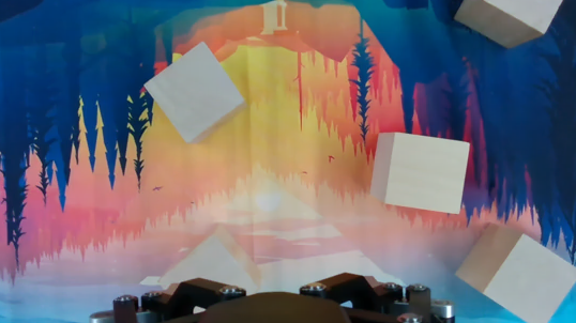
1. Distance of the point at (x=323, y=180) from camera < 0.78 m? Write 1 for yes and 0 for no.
1
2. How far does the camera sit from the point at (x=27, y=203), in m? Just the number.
0.441
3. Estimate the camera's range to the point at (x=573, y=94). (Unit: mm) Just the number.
455
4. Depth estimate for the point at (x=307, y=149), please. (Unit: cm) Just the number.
44.9
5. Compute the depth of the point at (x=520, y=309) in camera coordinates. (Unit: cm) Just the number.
40.1
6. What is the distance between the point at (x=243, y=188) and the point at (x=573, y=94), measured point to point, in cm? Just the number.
31.7
